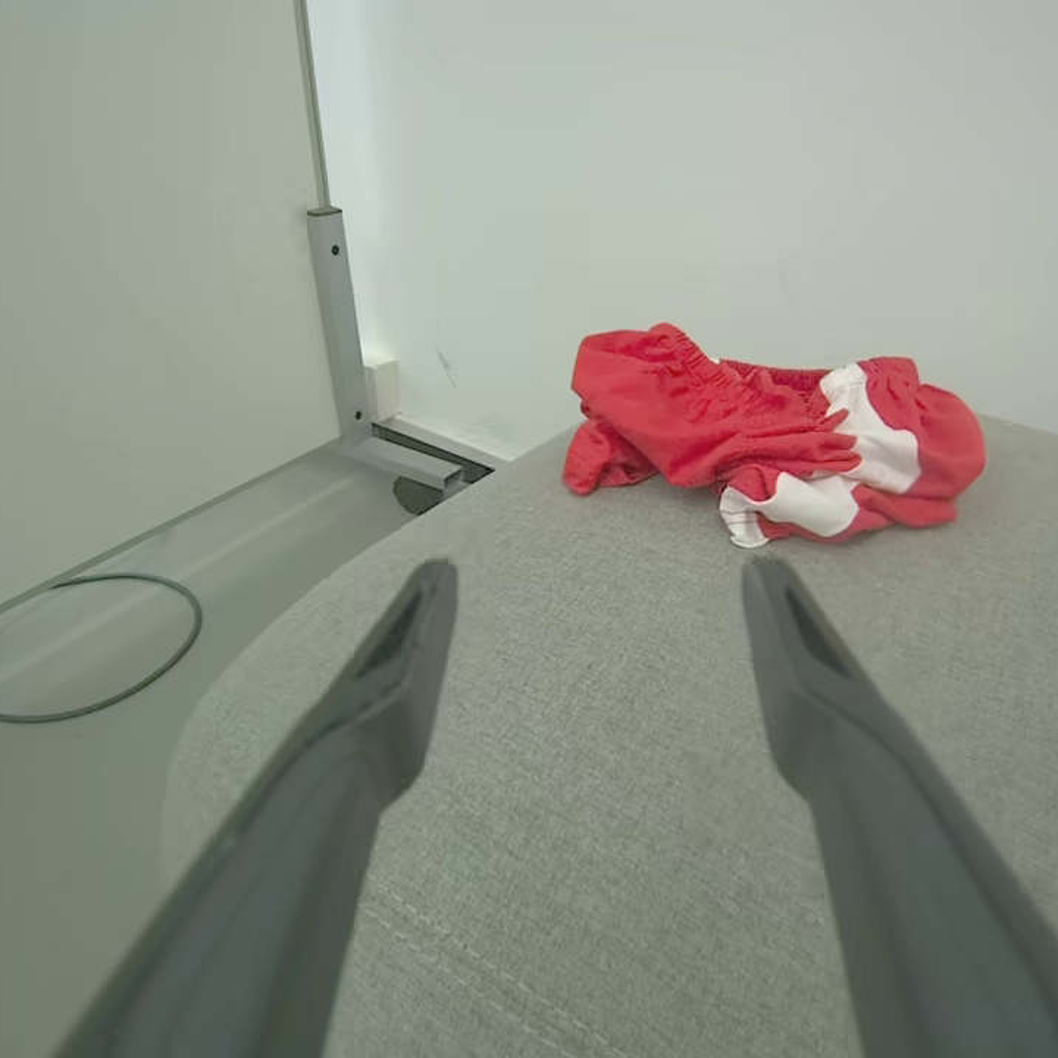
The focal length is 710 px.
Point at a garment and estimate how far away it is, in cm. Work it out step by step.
Position in the image: (841, 453)
Edges: (586, 419), (979, 474)
Apparent size = √((979 − 586)² + (474 − 419)²) = 397 px
True size ≈ 19.8 cm
Depth = focal length × true size / apparent size = 710 × 19.8 / 397 = 35.4 cm
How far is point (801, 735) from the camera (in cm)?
8.6
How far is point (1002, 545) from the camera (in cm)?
33.6
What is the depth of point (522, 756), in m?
0.25
